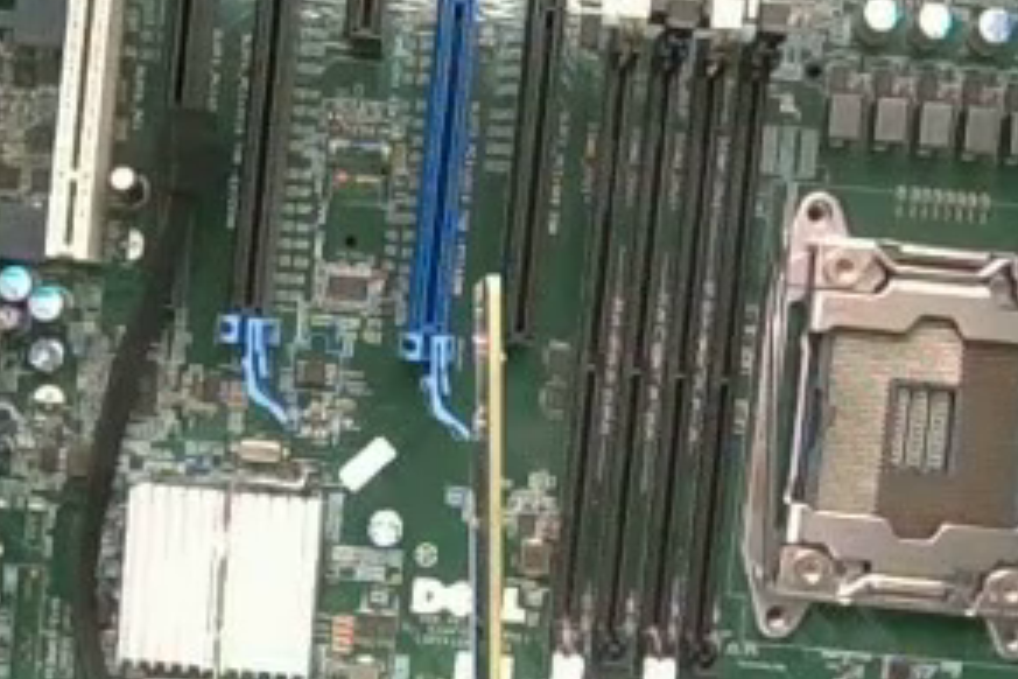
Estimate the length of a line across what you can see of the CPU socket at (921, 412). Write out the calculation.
Physical size ≈ 8.3 cm
Edge pixels: (903, 605), (937, 247)
Size in the image = √((937 - 903)² + (605 - 247)²) = 360 px
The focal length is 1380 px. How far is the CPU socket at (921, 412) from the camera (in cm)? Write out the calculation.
Depth = focal length × physical size / size in the image = 1380 × 8.3 / 360 = 31.8 cm
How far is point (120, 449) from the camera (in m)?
0.320
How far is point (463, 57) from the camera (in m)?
0.314
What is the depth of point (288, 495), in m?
0.321
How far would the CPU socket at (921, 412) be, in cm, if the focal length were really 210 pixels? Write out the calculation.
Depth = focal length × physical size / size in the image = 210 × 8.3 / 360 = 4.8 cm
